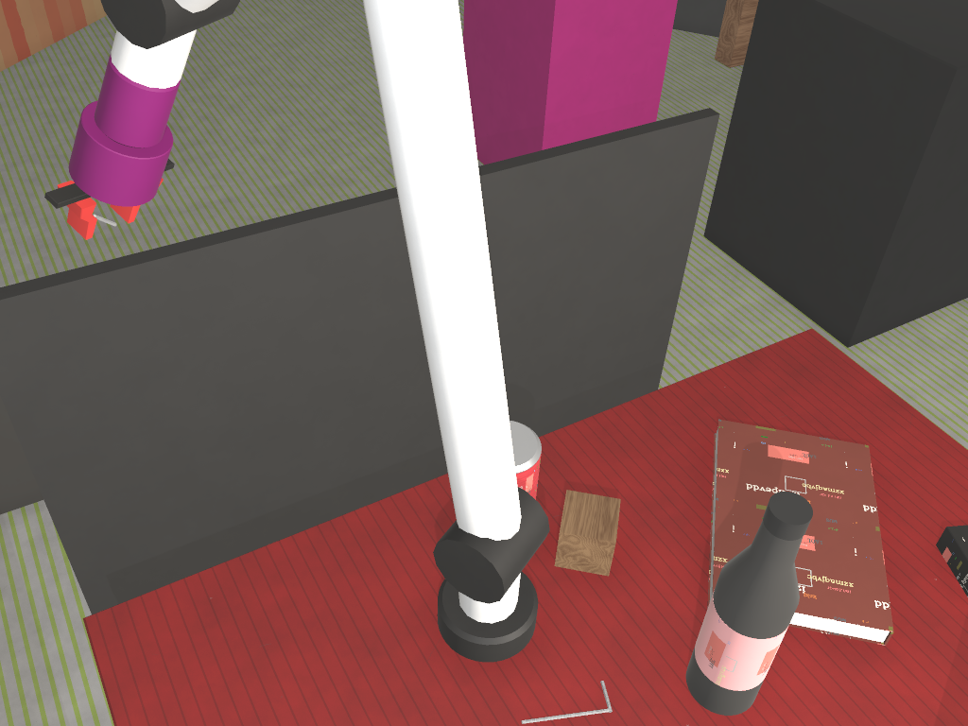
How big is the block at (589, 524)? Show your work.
True size ~ 7.1 cm
Edges: (582, 570), (594, 495)
Size in the image = sqrt((594 - 582)**2 + (570 - 495)**2) = 76 px
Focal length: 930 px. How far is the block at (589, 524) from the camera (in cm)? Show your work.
Distance = focal length * true size / size in the image = 930 * 7.1 / 76 = 86.9 cm
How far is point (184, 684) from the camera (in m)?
0.775
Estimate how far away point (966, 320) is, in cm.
252.7
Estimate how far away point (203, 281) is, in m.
0.965
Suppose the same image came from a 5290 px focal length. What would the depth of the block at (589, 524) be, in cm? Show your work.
Distance = focal length * true size / size in the image = 5290 * 7.1 / 76 = 494.2 cm
